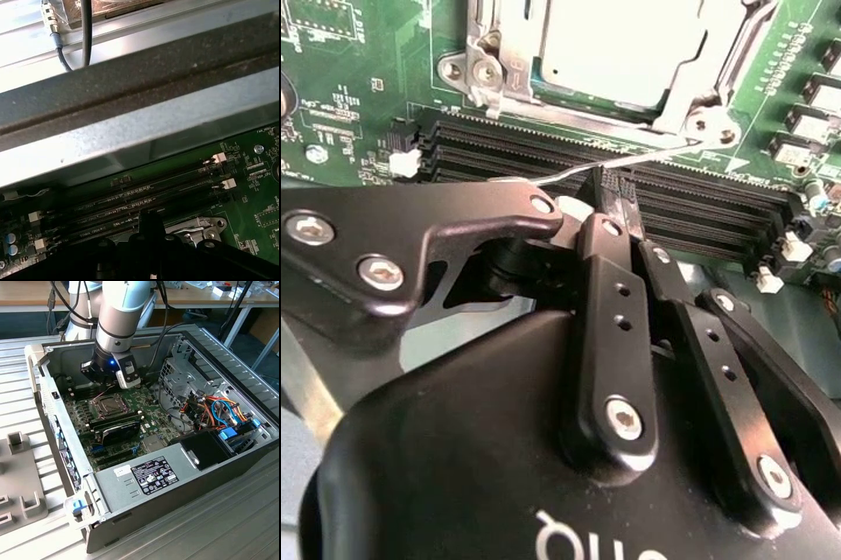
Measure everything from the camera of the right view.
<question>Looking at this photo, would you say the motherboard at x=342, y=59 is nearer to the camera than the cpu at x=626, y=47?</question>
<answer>Nope.</answer>
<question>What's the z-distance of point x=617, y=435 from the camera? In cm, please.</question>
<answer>6.5 centimeters.</answer>
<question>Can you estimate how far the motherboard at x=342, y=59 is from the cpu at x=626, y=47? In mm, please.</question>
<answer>94 millimeters.</answer>
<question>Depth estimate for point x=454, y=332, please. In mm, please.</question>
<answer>172 millimeters.</answer>
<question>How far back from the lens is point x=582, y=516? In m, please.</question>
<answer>0.061 meters.</answer>
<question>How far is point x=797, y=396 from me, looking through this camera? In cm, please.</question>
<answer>10.3 centimeters.</answer>
